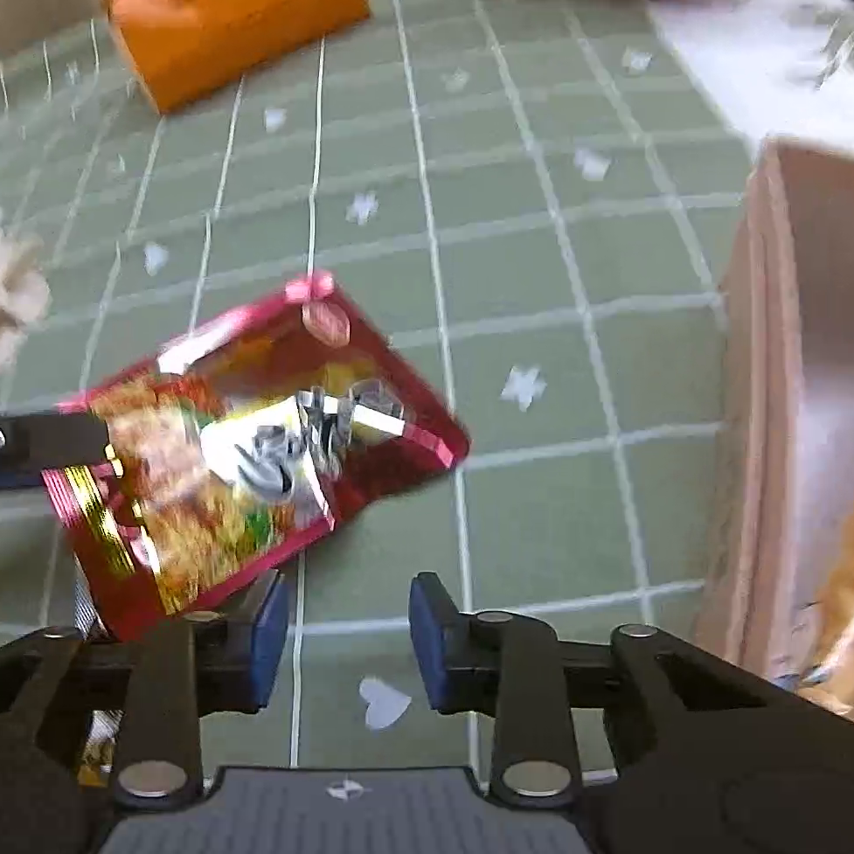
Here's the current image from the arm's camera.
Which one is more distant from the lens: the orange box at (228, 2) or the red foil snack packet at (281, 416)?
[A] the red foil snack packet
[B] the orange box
B
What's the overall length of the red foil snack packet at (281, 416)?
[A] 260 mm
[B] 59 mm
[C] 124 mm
C
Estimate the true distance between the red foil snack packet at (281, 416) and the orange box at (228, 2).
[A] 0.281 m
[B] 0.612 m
A
